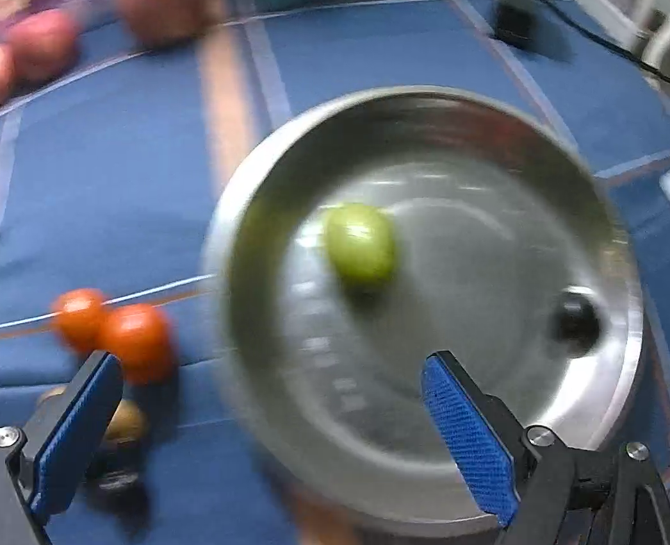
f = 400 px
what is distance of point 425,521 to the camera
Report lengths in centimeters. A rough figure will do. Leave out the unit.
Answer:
14
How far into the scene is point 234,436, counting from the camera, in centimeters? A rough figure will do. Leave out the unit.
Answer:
18
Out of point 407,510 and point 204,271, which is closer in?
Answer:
point 407,510
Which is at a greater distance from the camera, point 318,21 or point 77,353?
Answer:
point 318,21
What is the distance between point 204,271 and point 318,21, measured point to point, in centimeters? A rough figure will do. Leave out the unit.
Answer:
23
